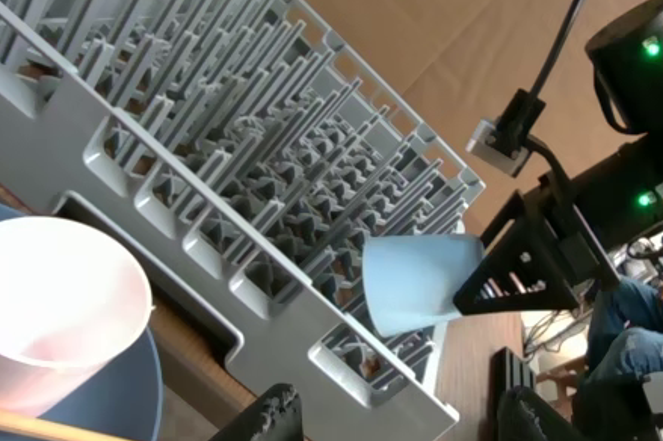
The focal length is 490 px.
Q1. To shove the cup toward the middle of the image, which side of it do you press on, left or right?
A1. Left

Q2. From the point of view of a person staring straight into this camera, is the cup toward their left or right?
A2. Right

